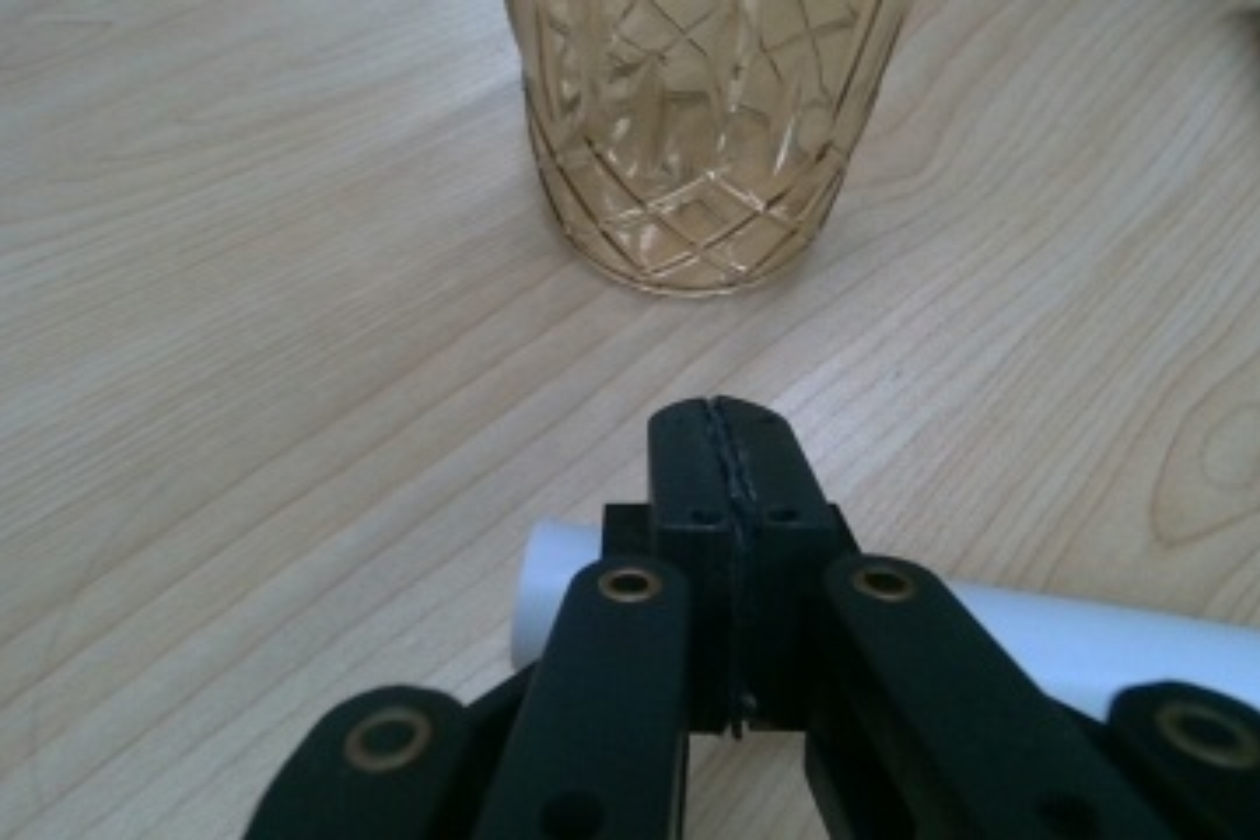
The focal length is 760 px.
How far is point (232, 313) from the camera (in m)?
0.17
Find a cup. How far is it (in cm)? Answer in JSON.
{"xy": [698, 96], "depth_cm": 13.3}
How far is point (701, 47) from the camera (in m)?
0.13
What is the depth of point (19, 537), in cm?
14.3
